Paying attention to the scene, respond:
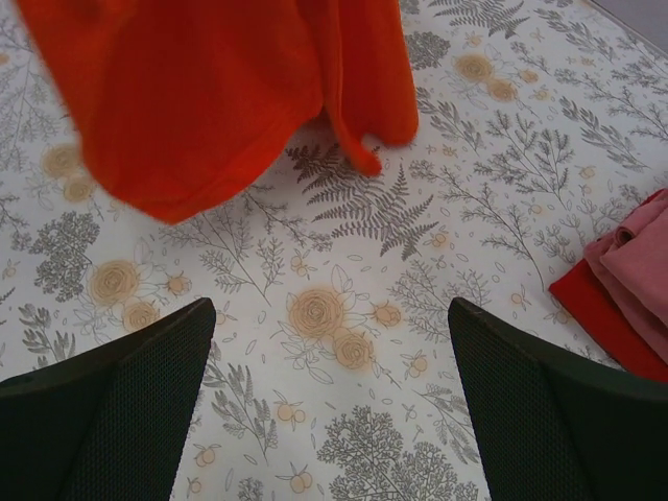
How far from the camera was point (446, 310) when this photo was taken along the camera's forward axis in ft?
1.072

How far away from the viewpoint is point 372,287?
0.336 m

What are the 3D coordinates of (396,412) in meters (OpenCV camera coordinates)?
(0.045, 0.114, 0.296)

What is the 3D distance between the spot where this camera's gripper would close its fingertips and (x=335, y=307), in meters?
0.181

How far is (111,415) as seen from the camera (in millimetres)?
82

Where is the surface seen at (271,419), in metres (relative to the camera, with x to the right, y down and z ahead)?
(-0.045, 0.118, 0.295)

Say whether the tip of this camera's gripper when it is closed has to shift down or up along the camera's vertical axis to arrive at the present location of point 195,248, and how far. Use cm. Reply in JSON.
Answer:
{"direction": "up", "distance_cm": 2.4}

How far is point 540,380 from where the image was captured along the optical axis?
0.084 meters

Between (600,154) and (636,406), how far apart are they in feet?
1.341

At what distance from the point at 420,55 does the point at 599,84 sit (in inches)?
7.44

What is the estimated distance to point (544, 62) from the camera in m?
0.437

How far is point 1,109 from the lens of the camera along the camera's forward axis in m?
0.417

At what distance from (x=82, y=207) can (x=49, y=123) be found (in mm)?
114

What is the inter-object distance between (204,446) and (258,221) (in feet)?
0.596

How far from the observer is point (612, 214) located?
0.361 meters

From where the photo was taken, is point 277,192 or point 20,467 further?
point 277,192

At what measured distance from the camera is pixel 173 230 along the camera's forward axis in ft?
1.175

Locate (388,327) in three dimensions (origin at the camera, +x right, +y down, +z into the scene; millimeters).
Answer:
(43, 57, 322)

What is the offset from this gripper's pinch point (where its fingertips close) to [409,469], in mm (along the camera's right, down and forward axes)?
(53, 129, 132)

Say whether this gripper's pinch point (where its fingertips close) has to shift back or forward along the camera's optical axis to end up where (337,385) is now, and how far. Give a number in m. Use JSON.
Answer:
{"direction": "forward", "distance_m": 0.155}

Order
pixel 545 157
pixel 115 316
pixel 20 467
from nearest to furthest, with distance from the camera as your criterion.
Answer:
1. pixel 20 467
2. pixel 115 316
3. pixel 545 157

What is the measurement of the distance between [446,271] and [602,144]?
8.35 inches

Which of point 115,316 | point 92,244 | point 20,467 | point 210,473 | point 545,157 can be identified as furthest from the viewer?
point 545,157

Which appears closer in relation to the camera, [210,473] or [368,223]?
[210,473]

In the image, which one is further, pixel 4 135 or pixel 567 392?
pixel 4 135

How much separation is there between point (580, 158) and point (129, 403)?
0.426 m

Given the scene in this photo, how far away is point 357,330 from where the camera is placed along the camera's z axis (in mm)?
321
